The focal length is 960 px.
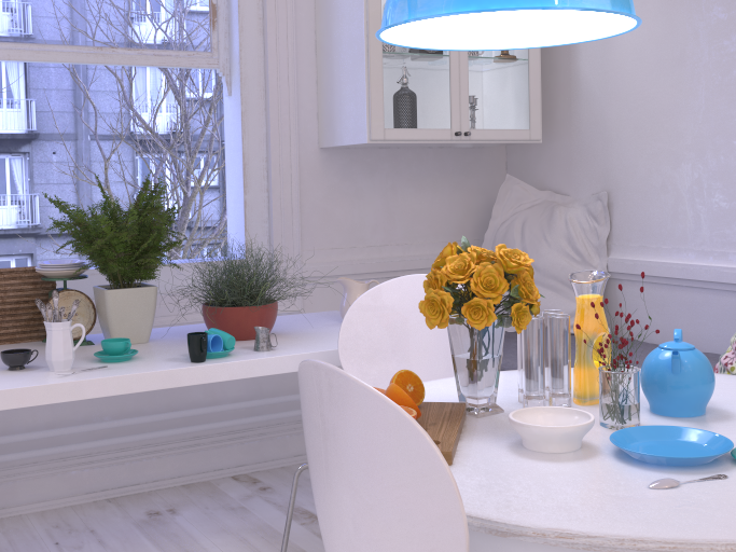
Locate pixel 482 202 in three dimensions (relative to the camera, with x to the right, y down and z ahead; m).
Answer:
(0.50, -0.33, 4.22)

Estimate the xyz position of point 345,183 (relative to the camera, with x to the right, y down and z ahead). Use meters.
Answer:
(-0.09, -0.38, 3.87)

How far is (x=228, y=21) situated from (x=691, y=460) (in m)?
2.74

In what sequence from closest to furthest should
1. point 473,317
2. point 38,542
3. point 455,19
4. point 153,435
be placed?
point 473,317 → point 455,19 → point 38,542 → point 153,435

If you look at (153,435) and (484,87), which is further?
(484,87)

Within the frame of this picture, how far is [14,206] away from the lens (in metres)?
6.40

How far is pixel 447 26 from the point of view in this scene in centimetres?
229

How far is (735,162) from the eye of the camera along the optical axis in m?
3.22

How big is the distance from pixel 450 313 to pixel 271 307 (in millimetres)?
1161

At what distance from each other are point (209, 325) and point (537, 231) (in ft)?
5.10

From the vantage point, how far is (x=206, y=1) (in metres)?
3.67

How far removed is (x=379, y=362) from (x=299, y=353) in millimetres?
252

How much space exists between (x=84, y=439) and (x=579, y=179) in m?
2.15

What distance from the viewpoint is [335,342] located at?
286 cm

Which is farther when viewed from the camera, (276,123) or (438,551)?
(276,123)

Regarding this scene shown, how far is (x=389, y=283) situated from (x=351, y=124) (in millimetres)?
1140

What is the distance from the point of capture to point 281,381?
3.79 meters

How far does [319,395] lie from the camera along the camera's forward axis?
4.48 ft

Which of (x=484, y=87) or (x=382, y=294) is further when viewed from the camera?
(x=484, y=87)

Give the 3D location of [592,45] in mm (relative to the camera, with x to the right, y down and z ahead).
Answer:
(888, -911, 3757)

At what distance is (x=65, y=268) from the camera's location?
2.87 m

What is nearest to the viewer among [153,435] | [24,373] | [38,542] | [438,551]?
[438,551]

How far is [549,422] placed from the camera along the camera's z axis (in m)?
1.73
